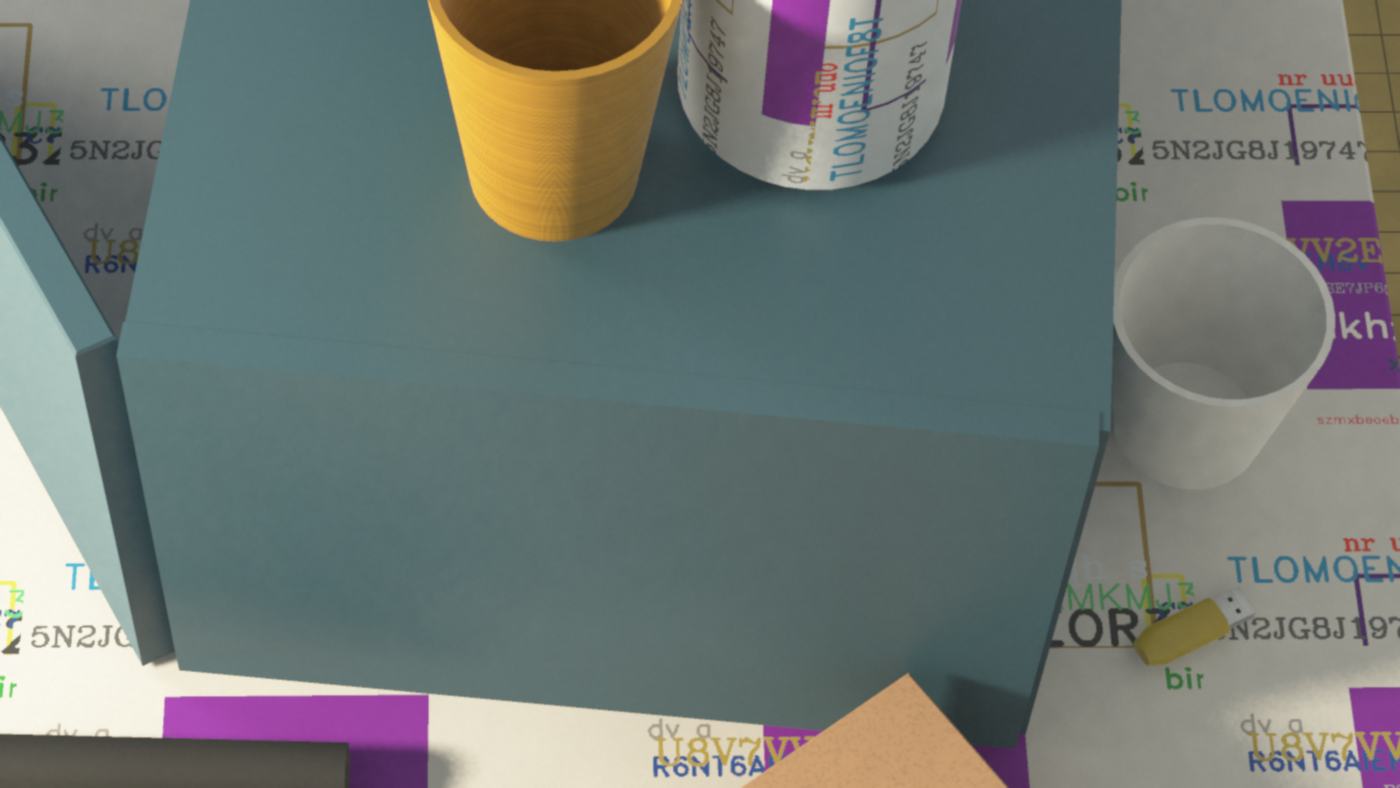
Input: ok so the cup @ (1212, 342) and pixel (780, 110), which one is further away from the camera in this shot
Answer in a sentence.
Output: Between the cup @ (1212, 342) and pixel (780, 110), the more distant from the lens is the cup @ (1212, 342).
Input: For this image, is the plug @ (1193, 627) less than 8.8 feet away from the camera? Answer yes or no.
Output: yes
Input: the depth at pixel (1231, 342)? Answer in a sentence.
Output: The camera sees pixel (1231, 342) at a depth of 4.3 feet.
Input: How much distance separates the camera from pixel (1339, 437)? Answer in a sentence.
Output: In camera coordinates, pixel (1339, 437) has a depth of 4.3 feet.
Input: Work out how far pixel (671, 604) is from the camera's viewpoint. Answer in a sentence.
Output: The depth of pixel (671, 604) is 3.8 feet.
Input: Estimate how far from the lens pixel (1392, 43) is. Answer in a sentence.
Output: The depth at pixel (1392, 43) is 7.1 feet.
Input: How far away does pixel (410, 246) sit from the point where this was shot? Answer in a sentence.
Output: From where the picture was taken, pixel (410, 246) is about 3.5 feet away.
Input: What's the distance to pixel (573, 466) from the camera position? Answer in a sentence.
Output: In camera coordinates, pixel (573, 466) has a depth of 3.6 feet.
